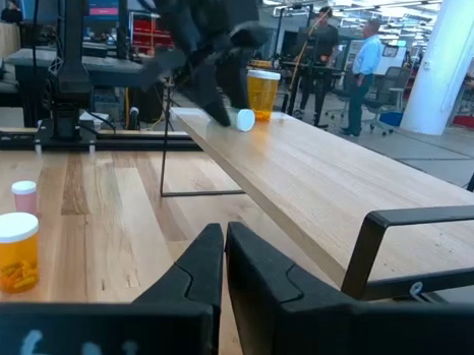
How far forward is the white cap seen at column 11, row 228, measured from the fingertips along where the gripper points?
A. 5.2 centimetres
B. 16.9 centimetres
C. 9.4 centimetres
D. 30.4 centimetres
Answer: B.
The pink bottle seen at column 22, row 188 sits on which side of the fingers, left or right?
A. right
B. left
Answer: B.
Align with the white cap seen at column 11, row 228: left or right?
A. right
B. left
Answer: B.
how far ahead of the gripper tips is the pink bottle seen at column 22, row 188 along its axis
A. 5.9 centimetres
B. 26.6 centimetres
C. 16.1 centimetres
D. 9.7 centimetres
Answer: B.
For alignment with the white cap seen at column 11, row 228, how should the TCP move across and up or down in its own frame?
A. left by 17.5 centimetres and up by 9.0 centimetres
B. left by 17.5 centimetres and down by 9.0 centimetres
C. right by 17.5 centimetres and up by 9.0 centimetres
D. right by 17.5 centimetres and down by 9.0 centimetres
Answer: B.
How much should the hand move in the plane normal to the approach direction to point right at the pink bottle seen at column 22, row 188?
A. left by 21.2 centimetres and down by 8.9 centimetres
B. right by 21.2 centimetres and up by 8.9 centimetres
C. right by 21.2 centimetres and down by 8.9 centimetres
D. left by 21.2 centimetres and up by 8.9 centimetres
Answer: A.
